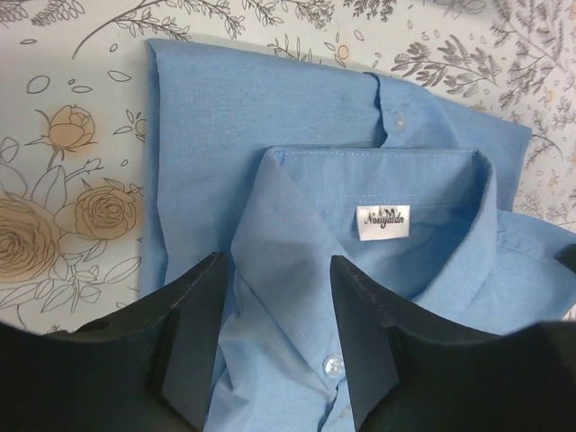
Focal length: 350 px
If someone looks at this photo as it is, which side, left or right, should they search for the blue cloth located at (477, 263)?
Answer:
right
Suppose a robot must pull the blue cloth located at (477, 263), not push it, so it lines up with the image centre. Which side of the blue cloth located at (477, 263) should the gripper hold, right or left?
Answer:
left
